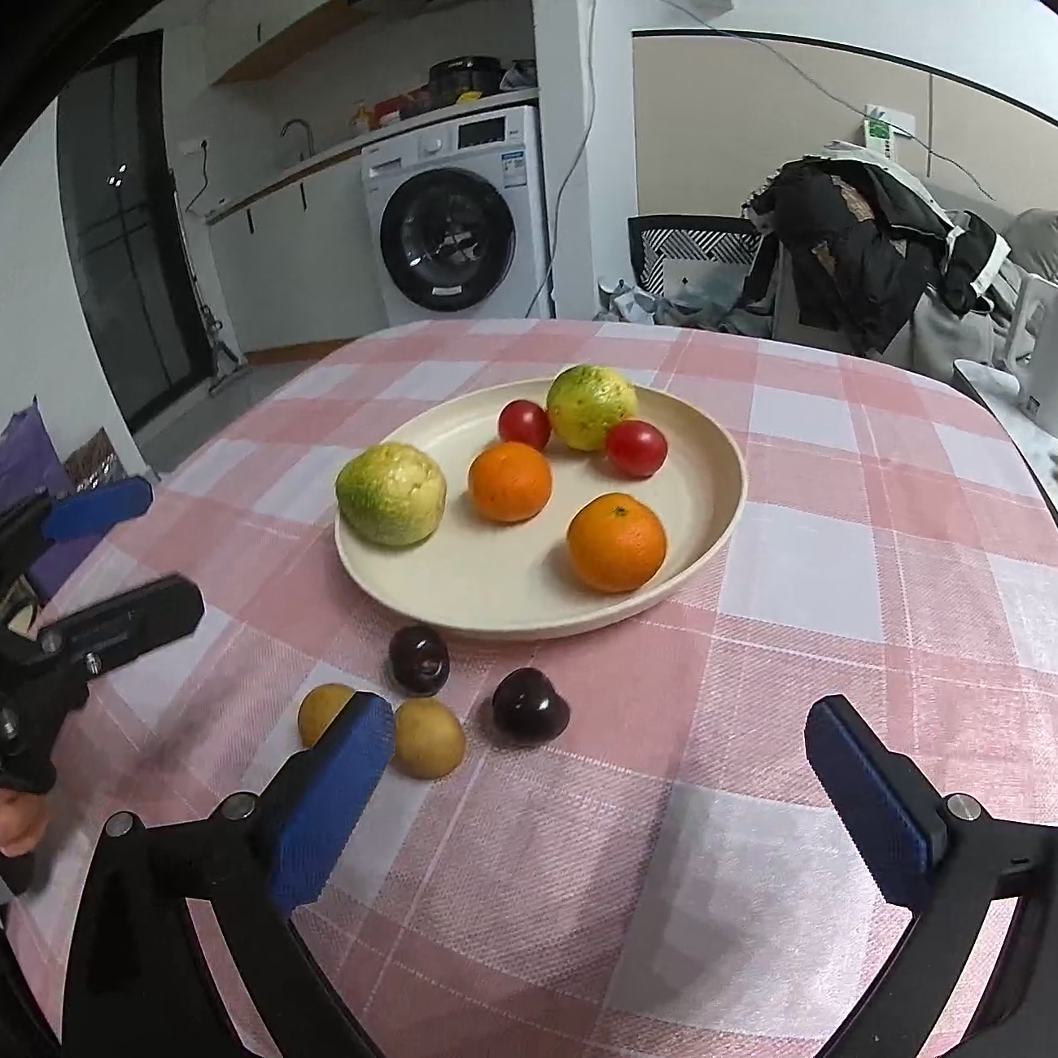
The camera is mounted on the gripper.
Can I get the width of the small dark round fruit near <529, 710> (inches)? 1.1 inches
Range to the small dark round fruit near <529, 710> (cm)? 16.2 centimeters
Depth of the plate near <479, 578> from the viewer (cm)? 23.1 centimeters
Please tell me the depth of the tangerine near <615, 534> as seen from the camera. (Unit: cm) 20.2 centimeters
